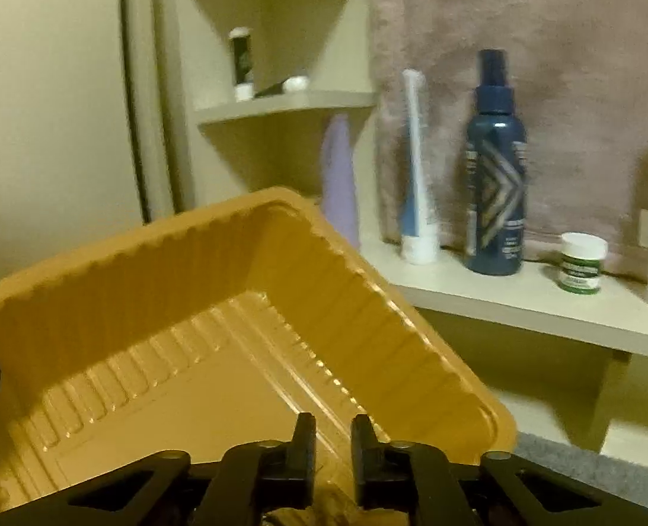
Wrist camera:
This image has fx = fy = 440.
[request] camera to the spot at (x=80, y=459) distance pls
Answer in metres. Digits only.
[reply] 0.180
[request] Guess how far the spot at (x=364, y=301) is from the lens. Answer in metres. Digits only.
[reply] 0.264
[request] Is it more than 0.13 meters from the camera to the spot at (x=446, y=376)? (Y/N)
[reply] Y.
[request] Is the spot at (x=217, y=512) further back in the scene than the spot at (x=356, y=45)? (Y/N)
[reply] N.
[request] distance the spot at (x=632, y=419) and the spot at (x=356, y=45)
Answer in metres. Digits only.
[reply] 0.380
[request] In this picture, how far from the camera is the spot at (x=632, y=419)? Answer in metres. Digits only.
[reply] 0.263
